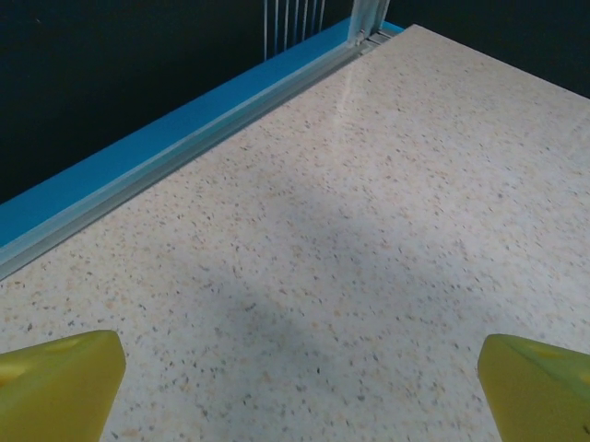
How far away from the viewer does the spot at column 570, row 273 sit in cm? 27.5 centimetres
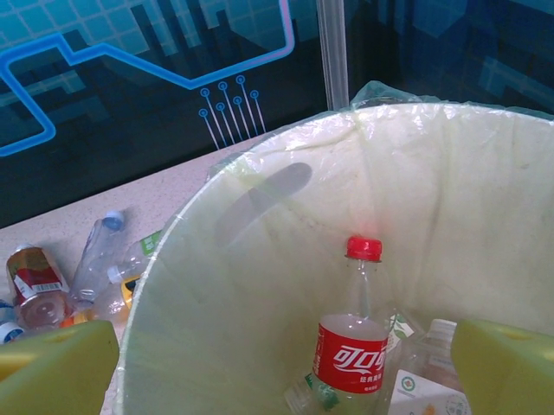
How far away from the viewer does the spot at column 295, row 184 sit in cm? 25.1 centimetres
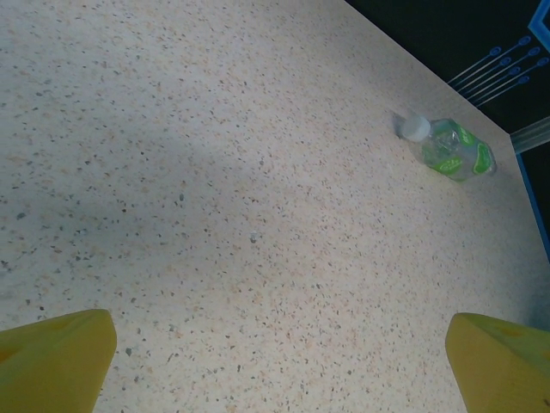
How far away from the viewer does the spot at column 351, row 77 sit in cm? 44.0 centimetres
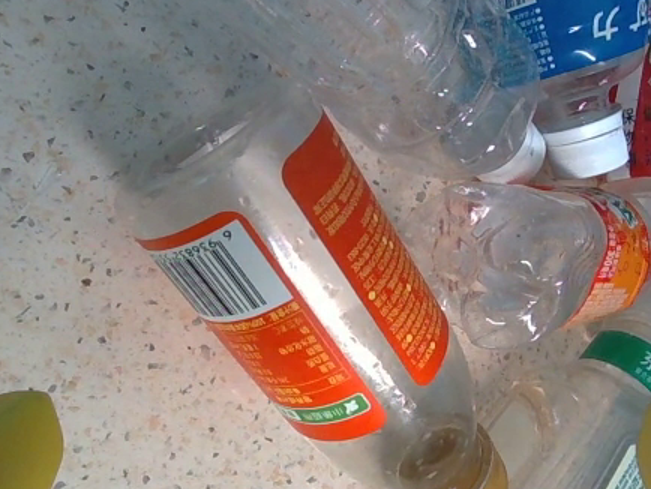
How far away from the viewer does the spot at column 47, row 276 sit in cm? 16.3 centimetres
